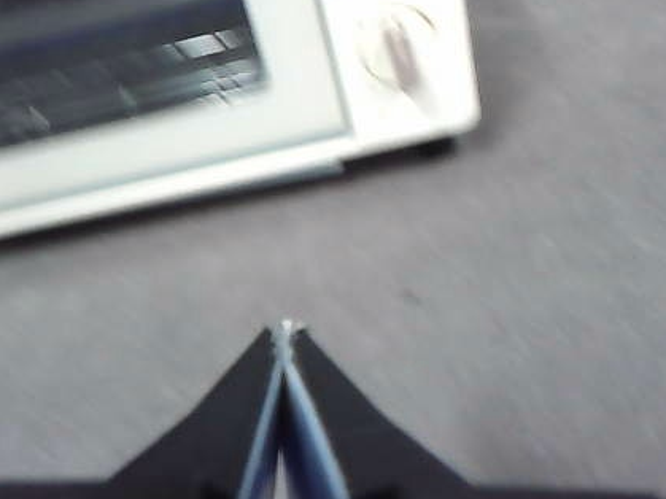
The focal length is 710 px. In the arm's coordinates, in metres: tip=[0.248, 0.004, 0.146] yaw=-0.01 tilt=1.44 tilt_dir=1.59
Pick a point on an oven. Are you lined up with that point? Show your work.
Oven: pixel (116, 48)
Going straight down, the gripper lands: below the image
Offset right in the image ≈ -0.084 m
Offset up in the image ≈ 0.238 m
Image right, in the arm's axes = (cos(yaw), sin(yaw)) = (cos(-0.01), sin(-0.01)) = (1.000, -0.010)
Image up, in the arm's axes = (-sin(yaw), cos(yaw)) = (0.010, 1.000)
Move = offset right × image right + offset up × image up = -0.084 × (1.000, -0.010) + 0.238 × (0.010, 1.000) = (-0.082, 0.239) m
Target = tip + move = (0.248, 0.004) + (-0.082, 0.239) = (0.166, 0.243) m
Distance to move = √((-0.082)² + 0.239²) = 0.253 m
Lined up (within 0.02 m)? 0.253 ≥ 0.02, so no
